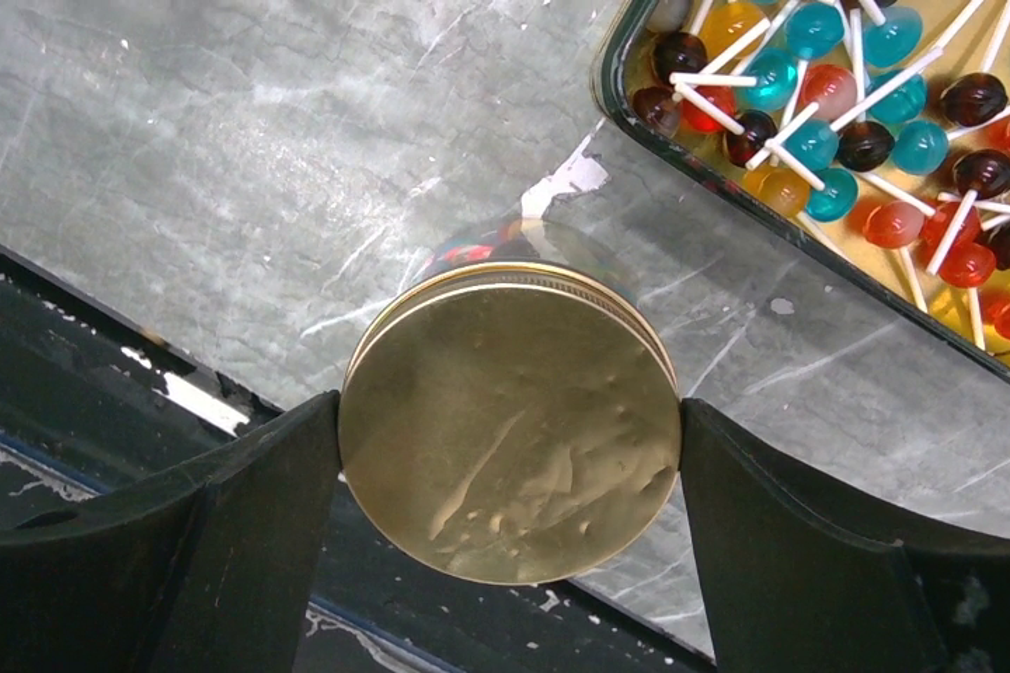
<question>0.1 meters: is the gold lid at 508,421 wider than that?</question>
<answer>no</answer>
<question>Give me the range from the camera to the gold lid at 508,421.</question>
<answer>0.140 meters or so.</answer>
